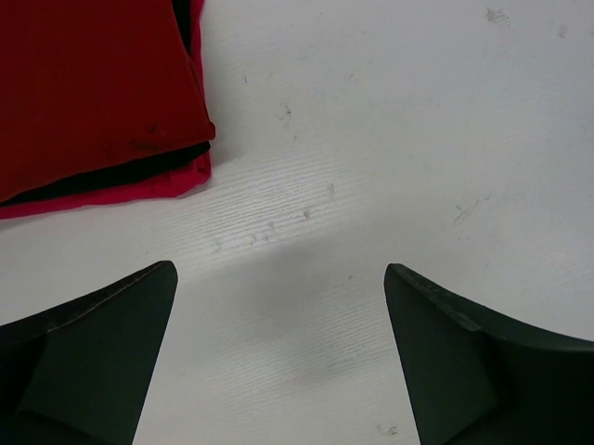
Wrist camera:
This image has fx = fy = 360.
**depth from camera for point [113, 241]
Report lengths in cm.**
29.4 centimetres

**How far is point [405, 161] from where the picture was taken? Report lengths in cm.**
29.8 centimetres

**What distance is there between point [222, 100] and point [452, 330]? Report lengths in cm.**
26.2 centimetres

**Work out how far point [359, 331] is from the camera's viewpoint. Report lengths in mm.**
296 millimetres

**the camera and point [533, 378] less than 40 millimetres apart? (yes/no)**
no

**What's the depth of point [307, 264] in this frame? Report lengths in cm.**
29.6 centimetres

